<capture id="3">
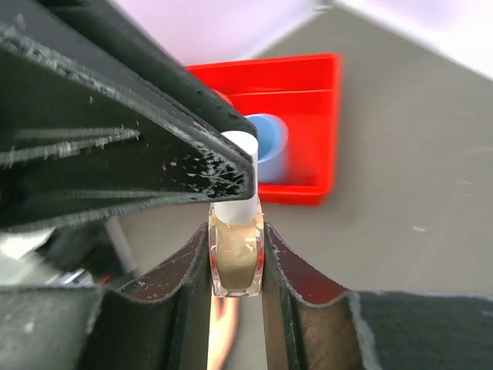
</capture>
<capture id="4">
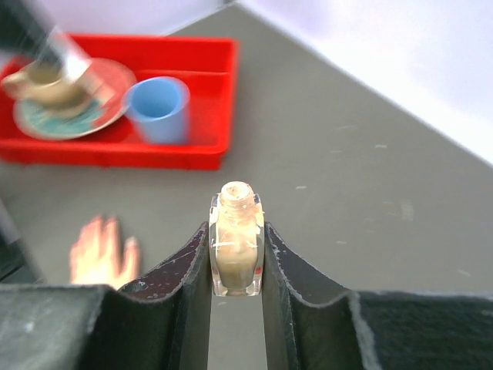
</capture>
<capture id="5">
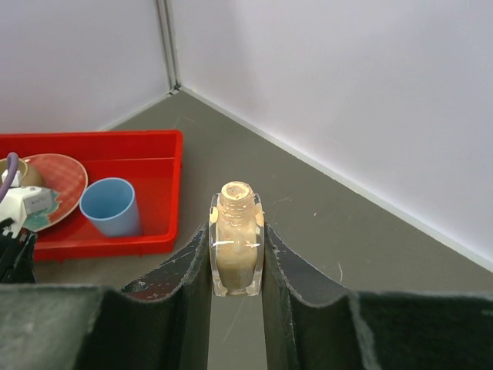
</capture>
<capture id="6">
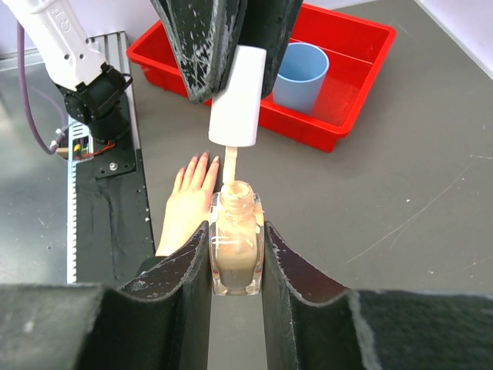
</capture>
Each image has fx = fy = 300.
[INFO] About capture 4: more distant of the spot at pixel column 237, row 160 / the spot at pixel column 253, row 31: spot at pixel column 253, row 31
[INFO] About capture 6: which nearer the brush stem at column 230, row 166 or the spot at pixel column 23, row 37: brush stem at column 230, row 166
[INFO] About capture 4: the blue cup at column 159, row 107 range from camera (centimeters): 50.0
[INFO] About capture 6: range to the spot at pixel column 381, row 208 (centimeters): 47.4
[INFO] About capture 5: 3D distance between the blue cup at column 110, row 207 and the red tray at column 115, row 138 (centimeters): 20.6
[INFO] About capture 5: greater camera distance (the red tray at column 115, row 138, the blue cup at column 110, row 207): red tray
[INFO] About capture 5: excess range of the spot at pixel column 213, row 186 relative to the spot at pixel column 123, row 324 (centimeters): 66.0
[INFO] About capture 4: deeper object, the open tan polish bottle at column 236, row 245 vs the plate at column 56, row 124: plate
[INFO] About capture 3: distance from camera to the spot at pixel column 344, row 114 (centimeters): 57.1
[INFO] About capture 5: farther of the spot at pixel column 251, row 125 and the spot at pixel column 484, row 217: spot at pixel column 251, row 125
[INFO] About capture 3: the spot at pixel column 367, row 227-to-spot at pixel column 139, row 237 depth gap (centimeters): 9.9
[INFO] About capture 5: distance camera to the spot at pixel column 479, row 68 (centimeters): 45.6
